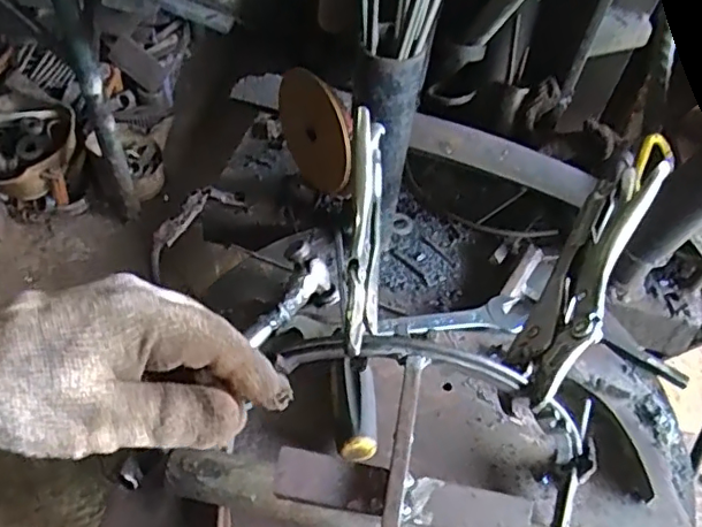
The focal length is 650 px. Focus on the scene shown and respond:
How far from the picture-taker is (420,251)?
0.636 metres

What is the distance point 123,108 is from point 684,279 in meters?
1.573

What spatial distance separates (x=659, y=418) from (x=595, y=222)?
0.169 m

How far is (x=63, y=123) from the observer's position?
153.2cm

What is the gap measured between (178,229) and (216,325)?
32.0cm

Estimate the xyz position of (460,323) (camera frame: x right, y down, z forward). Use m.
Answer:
(0.094, 0.052, 0.558)

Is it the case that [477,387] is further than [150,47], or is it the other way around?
[150,47]

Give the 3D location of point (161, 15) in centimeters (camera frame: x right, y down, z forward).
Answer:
(-53.9, -70.6, 185.7)

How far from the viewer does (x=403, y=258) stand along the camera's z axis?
24.69 inches

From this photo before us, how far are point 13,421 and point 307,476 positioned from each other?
15.9 cm

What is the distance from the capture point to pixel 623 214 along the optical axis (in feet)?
1.491

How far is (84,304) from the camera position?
0.282m

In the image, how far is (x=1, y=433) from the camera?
268 millimetres

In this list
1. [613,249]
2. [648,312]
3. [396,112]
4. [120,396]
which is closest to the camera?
[120,396]

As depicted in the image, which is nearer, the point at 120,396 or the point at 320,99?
the point at 120,396

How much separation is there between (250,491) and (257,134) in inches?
17.95

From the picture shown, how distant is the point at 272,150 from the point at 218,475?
41.9 cm

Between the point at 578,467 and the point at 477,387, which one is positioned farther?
the point at 477,387

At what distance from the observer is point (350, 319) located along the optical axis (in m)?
0.396

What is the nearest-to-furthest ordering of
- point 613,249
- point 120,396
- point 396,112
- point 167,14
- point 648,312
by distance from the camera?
point 120,396, point 613,249, point 396,112, point 648,312, point 167,14

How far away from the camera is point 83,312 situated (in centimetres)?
28.0

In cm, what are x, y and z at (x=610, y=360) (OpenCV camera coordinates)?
(21.9, 8.2, 55.1)

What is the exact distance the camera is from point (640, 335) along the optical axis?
65.6 cm
